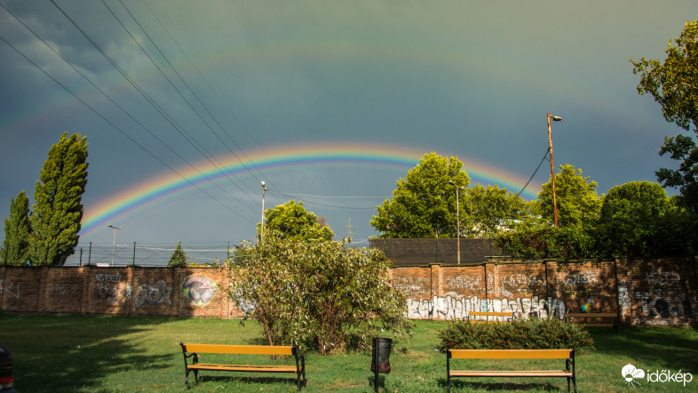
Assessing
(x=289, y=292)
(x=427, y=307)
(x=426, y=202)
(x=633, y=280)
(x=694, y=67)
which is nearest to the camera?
(x=289, y=292)

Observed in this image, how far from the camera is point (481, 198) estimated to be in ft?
164

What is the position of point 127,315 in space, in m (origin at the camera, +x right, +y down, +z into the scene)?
(-13.20, 7.06, 26.07)

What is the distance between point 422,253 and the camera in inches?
1347

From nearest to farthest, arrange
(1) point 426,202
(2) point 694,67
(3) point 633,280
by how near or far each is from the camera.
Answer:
(2) point 694,67, (3) point 633,280, (1) point 426,202

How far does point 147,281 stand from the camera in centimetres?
2615

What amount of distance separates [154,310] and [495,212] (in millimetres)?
36994

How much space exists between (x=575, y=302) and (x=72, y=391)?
64.6ft

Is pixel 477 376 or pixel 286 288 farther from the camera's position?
pixel 286 288

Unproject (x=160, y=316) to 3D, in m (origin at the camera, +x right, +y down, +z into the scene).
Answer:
(-11.03, 7.04, 25.60)

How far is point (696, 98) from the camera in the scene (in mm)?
15840

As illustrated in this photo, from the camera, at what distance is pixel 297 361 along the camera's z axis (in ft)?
27.6

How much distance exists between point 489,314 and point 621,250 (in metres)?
7.36

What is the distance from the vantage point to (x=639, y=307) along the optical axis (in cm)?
1875

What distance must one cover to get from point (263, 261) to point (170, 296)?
16.5 meters

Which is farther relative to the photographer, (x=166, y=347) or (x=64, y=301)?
(x=64, y=301)

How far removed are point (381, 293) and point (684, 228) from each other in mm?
14175

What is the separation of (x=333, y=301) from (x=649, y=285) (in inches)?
586

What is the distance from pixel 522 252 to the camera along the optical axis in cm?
2325

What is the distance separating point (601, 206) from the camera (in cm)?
4645

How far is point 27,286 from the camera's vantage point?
27.2 metres

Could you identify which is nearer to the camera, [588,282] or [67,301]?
[588,282]

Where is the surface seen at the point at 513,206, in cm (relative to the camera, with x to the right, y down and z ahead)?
(1844, 114, 4914)
